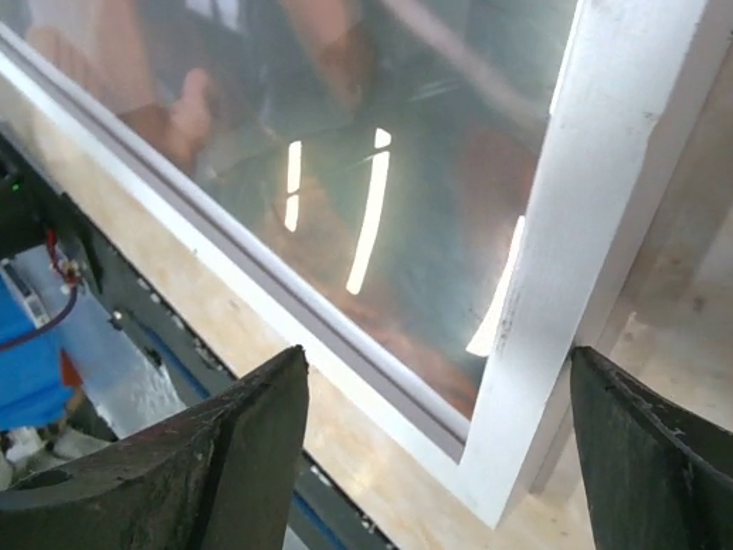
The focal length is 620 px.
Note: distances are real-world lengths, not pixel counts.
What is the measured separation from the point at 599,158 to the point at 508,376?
0.072 metres

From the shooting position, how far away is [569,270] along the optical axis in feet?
0.442

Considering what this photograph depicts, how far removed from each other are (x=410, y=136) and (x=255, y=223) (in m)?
0.121

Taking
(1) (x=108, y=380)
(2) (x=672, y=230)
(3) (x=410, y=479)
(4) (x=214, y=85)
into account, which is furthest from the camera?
(1) (x=108, y=380)

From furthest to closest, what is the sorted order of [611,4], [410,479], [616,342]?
[410,479]
[616,342]
[611,4]

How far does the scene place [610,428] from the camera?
0.106 metres

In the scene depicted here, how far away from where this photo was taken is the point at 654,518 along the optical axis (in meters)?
0.083

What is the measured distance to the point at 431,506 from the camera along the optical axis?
0.285m

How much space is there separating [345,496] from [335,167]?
0.231 meters

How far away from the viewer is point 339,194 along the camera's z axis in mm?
219

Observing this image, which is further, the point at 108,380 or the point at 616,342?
the point at 108,380

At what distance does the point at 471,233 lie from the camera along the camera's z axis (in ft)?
0.572

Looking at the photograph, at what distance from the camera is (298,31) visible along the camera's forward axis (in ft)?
0.632

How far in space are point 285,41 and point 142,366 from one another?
47.3cm

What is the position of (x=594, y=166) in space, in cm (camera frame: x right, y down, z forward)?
(4.6, -2.2, 11.9)

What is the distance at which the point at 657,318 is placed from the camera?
0.138 m

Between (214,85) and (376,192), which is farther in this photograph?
(214,85)

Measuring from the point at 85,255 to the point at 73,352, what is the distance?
436 millimetres

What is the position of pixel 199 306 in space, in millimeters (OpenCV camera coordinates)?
(-104, 20, 409)

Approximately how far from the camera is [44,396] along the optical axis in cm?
103.6

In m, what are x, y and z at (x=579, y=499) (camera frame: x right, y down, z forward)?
(0.070, 0.075, 0.195)

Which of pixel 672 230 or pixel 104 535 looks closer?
pixel 104 535

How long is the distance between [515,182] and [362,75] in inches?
2.31
